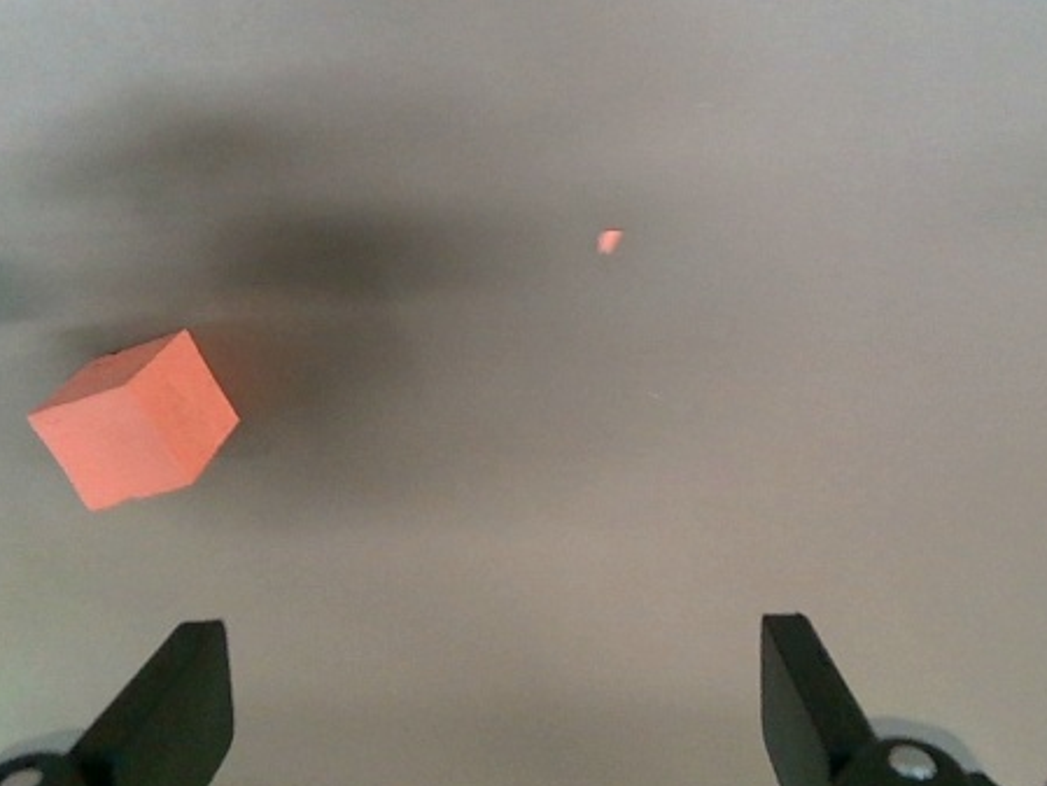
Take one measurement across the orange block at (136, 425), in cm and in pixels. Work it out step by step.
Actual span ~ 8.3 cm
Edges: (63, 468), (216, 379)
Span in pixels = sqrt((216 - 63)**2 + (468 - 379)**2) = 177 px
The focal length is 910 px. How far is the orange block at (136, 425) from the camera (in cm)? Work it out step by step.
Distance from the camera = focal length * actual span / span in pixels = 910 * 8.3 / 177 = 42.7 cm
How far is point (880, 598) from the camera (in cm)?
48.8
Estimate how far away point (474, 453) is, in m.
0.483
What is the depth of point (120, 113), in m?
0.427
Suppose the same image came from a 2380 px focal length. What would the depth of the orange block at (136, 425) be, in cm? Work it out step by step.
Distance from the camera = focal length * actual span / span in pixels = 2380 * 8.3 / 177 = 111.6 cm
